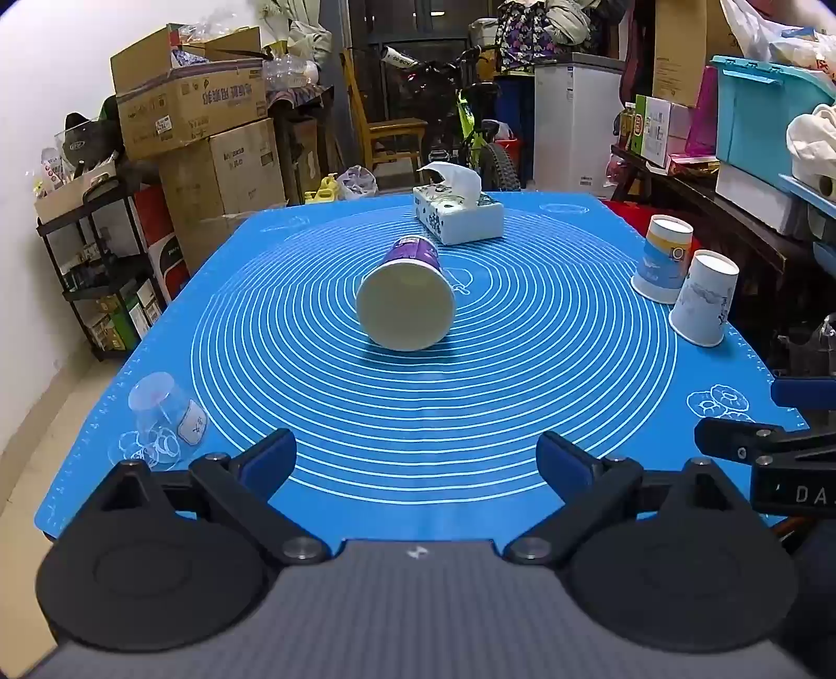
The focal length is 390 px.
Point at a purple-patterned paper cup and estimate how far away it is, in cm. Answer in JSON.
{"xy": [405, 300], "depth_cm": 31.1}
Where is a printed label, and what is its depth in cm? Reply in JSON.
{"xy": [193, 425], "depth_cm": 25.3}
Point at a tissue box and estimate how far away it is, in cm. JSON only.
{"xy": [442, 213], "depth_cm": 47.7}
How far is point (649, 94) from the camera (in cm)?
98.6
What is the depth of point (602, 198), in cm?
137.9
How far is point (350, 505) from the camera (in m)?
0.222
